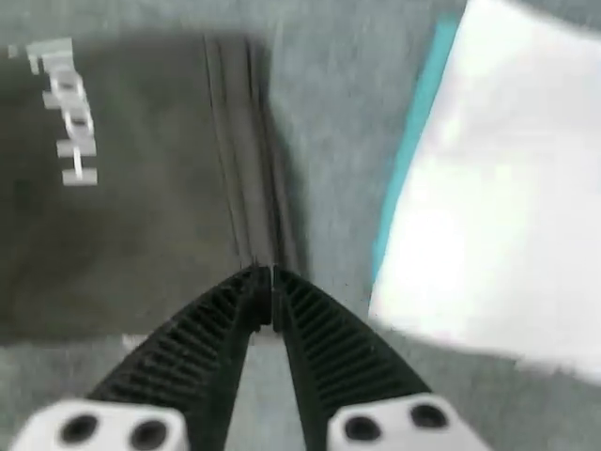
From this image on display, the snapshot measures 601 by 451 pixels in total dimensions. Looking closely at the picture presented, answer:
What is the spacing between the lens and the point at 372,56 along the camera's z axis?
0.194m

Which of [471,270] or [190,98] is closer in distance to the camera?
[471,270]

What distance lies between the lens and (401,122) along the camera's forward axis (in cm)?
20.2

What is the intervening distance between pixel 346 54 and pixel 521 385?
209 mm

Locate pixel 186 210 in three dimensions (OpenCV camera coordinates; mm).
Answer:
(-54, -5, 210)

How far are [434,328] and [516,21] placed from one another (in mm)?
123

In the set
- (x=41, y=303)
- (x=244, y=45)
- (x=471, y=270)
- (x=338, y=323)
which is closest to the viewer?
(x=338, y=323)

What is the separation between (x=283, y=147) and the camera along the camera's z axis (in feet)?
0.680

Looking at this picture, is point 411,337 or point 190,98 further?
point 411,337

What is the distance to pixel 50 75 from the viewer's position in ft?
0.643

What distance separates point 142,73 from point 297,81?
7.1cm

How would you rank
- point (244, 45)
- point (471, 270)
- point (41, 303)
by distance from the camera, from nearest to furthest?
1. point (471, 270)
2. point (244, 45)
3. point (41, 303)

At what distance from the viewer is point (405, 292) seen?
0.177 m

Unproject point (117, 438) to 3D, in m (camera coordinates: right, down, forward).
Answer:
(-0.029, 0.035, 0.070)

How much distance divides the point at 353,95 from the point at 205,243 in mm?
102

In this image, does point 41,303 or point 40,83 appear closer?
point 40,83

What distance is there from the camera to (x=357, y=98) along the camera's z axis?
0.653 feet

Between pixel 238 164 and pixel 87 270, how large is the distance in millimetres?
96

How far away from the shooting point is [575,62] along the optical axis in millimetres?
160

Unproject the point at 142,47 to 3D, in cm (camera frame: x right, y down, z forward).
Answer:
(-6.9, -7.8, 19.4)

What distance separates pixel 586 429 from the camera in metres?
0.257

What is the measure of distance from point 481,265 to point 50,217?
0.660 ft

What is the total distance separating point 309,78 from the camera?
197 millimetres
